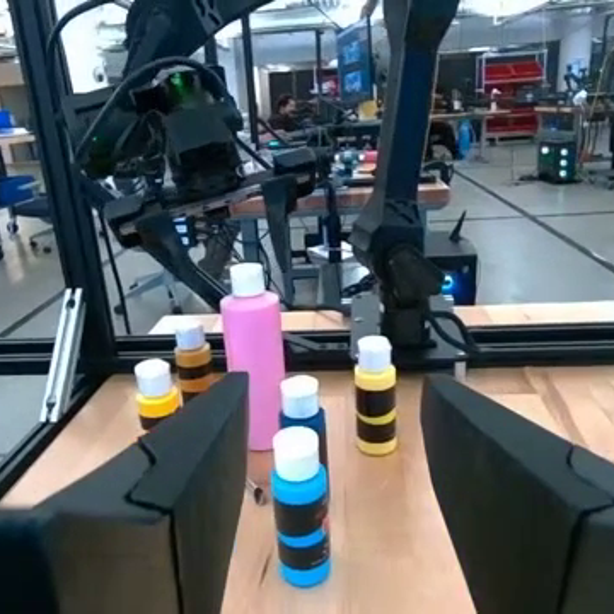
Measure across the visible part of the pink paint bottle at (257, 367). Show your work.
Actual size ≈ 16.5 cm
Endpoints: (245, 263), (267, 449)
Apparent size = sqrt((267 - 245)^2 + (449 - 263)^2) = 187 px
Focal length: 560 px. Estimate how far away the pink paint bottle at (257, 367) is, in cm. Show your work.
Distance from the camera = focal length * actual size / apparent size = 560 * 16.5 / 187 = 49.4 cm
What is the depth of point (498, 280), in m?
3.284
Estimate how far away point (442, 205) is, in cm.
182.3
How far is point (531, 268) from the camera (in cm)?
343.0
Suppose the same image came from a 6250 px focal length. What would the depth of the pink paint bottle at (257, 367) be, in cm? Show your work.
Distance from the camera = focal length * actual size / apparent size = 6250 * 16.5 / 187 = 551.5 cm
